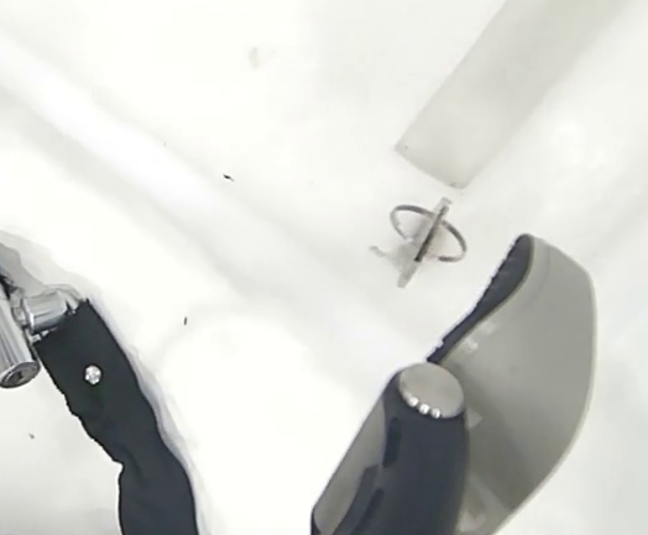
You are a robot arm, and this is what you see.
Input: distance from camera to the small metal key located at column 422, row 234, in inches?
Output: 7.1 in
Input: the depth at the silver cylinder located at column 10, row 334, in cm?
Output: 21.8 cm
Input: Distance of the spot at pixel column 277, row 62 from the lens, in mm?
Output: 175 mm
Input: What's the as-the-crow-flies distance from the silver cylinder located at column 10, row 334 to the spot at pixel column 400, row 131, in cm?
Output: 16.5 cm
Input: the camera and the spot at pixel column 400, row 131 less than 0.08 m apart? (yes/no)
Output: No
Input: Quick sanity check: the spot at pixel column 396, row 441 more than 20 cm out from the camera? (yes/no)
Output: No
